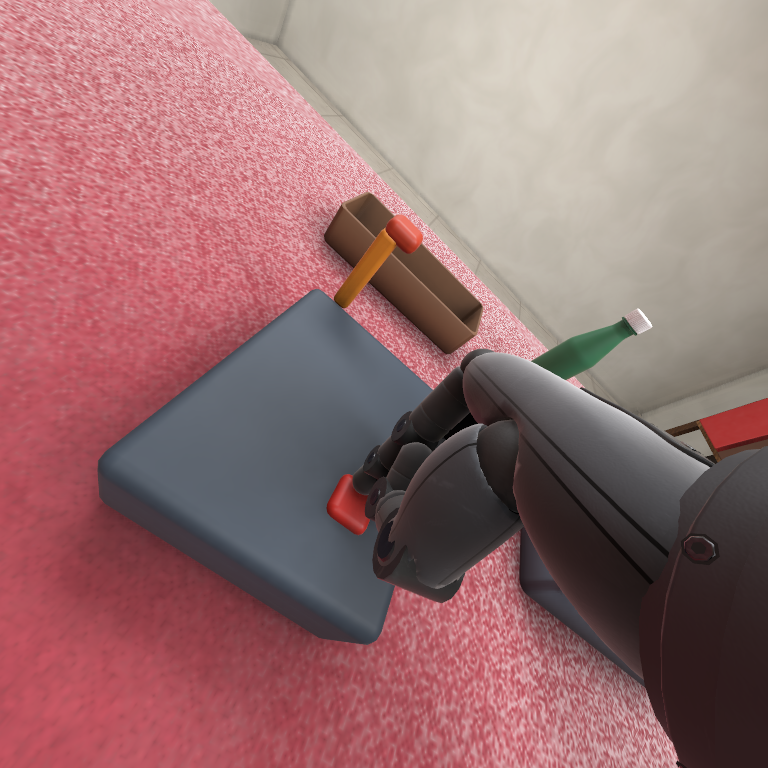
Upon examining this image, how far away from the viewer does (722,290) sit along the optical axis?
2695mm

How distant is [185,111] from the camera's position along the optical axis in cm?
34.9

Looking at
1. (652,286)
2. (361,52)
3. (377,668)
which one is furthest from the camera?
(652,286)

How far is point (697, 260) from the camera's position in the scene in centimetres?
263.1

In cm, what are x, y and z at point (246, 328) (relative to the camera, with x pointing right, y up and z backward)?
(-11.3, 4.6, -26.1)

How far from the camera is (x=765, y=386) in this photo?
111.78 inches

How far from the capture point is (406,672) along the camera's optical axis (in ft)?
0.679

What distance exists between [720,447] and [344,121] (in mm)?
3826

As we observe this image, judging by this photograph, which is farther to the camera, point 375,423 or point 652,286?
point 652,286

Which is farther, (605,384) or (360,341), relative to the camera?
(605,384)

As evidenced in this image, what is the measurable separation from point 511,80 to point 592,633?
3.322m

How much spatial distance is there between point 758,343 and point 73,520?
4420 millimetres

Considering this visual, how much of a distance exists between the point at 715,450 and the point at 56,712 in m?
3.214

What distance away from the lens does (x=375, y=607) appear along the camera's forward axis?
15.6cm

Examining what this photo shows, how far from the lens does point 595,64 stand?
7.164ft

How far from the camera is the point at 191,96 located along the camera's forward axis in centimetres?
36.9

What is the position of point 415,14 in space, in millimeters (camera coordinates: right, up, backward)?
(230, 2702, -2327)

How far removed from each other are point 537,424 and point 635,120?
339.8 centimetres

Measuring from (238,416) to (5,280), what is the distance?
0.162 metres

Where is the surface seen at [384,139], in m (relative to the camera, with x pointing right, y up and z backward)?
(0.004, 2.196, -2.858)

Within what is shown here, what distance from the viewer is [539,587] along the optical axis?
28.7 cm

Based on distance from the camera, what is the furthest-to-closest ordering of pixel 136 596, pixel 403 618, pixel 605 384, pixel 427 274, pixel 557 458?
pixel 605 384 > pixel 427 274 > pixel 403 618 > pixel 136 596 > pixel 557 458

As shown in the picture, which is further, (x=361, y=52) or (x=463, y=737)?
(x=361, y=52)
